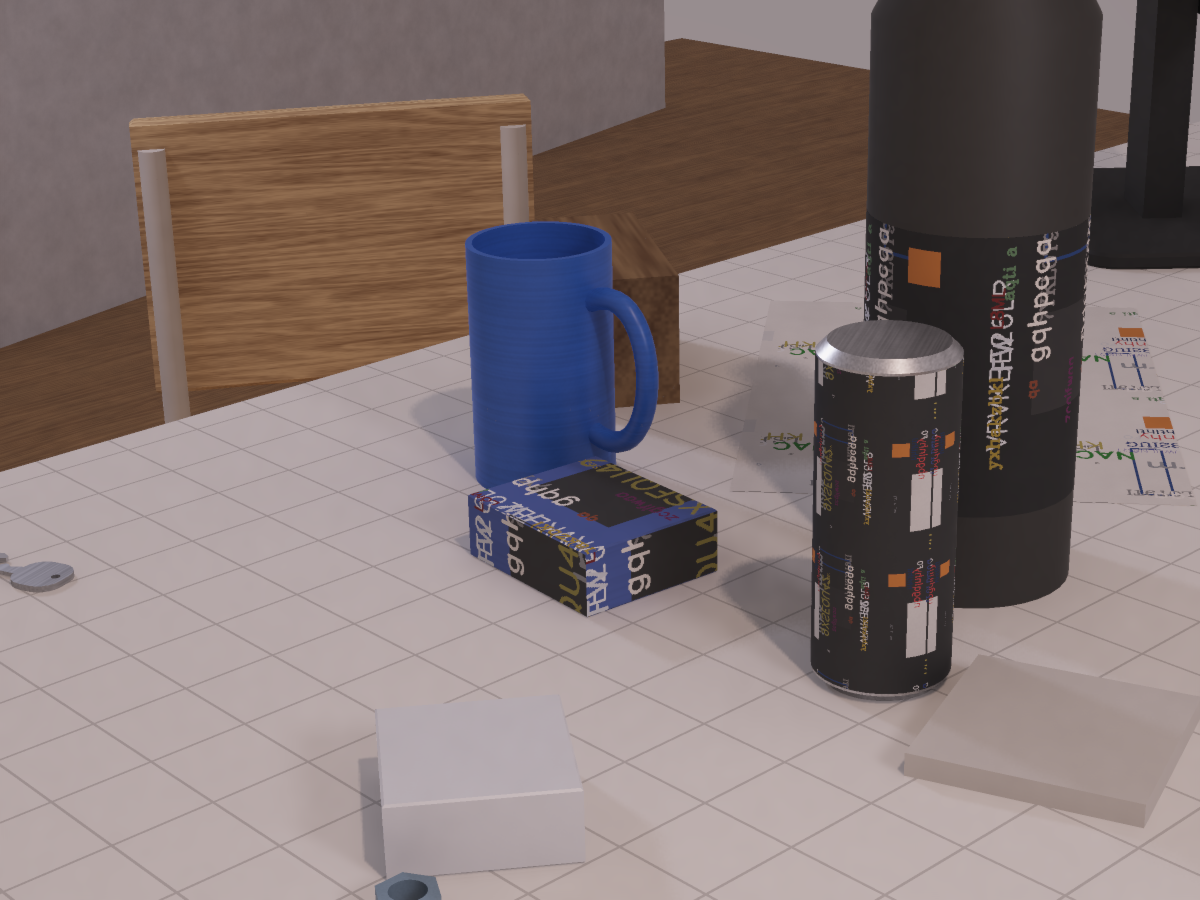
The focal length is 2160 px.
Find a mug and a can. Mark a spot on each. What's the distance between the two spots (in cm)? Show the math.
Mug: at (549, 350), depth ≈ 96.7 cm
Can: at (885, 507), depth ≈ 77.0 cm
Difference across the image ≈ 14.0 cm
Depth difference = 96.7 - 77.0 = 19.7 cm
Total distance = sqrt(difference across the image^2 + depth difference^2) = sqrt(14.0^2 + 19.7^2) = 24.2 cm
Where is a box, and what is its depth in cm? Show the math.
Position in the image: (593, 534)
Edges: (493, 566), (701, 503)
Span in pixels = sqrt((701 - 493)^2 + (566 - 503)^2) = 217 px
True span ≈ 9.3 cm
Depth = focal length * true span / span in pixels = 2160 * 9.3 / 217 = 92.6 cm
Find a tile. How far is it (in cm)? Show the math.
Position in the image: (1056, 739)
Edges: (936, 710), (1176, 763)
Span in pixels = sqrt((1176 - 936)^2 + (763 - 710)^2) = 246 px
True span ≈ 8.5 cm
Depth = focal length * true span / span in pixels = 2160 * 8.5 / 246 = 74.6 cm
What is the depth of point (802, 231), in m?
4.950
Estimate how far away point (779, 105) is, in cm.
621.8
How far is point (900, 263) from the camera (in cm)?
84.0
